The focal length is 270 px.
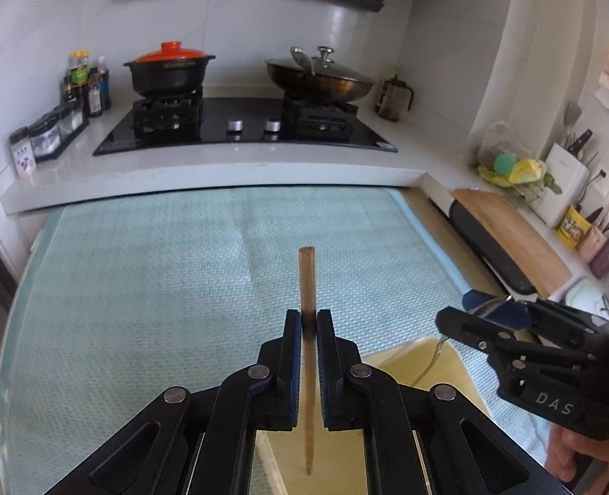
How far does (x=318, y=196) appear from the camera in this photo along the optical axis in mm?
520

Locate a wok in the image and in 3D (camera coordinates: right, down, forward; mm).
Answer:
[321,78], at (41, -401, 558)

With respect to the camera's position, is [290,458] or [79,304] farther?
[79,304]

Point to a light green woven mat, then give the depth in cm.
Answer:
(154,287), 32.0 cm

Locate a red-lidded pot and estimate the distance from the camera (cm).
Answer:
[170, 72], 48.7 cm

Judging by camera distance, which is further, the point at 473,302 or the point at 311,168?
the point at 311,168

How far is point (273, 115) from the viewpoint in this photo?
0.702 meters

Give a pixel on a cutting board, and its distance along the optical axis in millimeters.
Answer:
(511,239), 430 millimeters

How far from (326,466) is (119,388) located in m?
0.230

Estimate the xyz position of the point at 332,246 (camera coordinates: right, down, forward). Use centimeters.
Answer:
(4.5, -0.1, 44.0)

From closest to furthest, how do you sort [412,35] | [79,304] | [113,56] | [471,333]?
[471,333] → [79,304] → [113,56] → [412,35]

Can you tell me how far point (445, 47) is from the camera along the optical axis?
65.6 centimetres

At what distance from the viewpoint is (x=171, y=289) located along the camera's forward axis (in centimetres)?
32.6

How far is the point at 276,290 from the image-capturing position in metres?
0.357

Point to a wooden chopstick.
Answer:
(307, 274)

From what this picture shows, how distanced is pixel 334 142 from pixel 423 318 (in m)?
0.455

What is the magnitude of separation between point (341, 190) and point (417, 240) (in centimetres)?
18.8

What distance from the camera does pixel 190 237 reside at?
0.395m

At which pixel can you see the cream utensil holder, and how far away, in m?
(458, 380), 0.172 m

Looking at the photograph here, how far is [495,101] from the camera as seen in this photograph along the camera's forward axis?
0.603 metres

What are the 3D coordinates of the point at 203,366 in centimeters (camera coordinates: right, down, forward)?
(-11.0, 13.0, 26.3)

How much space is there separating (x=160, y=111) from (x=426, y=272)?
0.700 m

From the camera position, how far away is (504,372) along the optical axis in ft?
0.292
